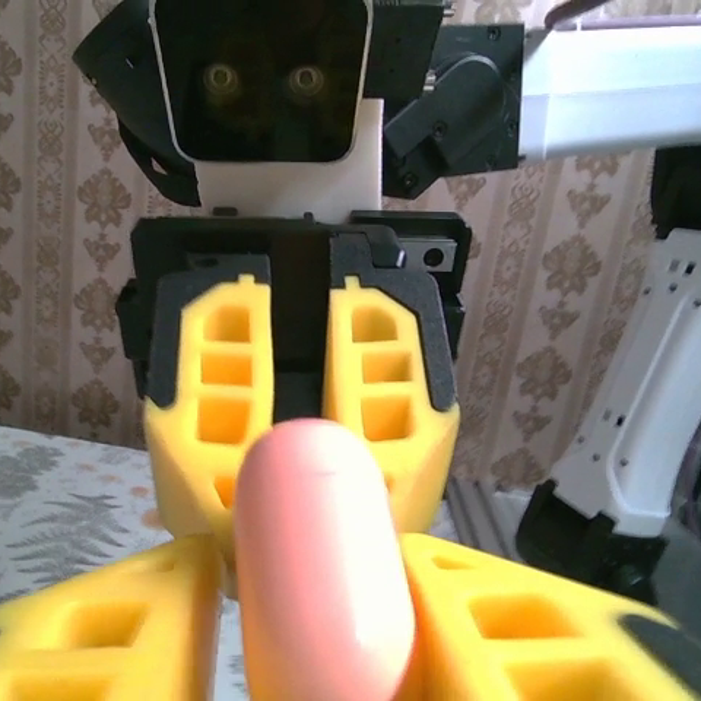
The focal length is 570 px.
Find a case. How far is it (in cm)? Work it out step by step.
Pixel: (320, 555)
Edges: (237, 568), (401, 555)
Size in the image = √((401 - 237)² + (568 - 555)²) = 165 px
Physical size ≈ 2.0 cm
Distance from the camera = focal length · physical size / size in the image = 570 · 2.0 / 165 = 6.9 cm
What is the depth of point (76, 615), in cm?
6.8
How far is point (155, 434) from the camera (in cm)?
11.1
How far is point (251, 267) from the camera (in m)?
0.142
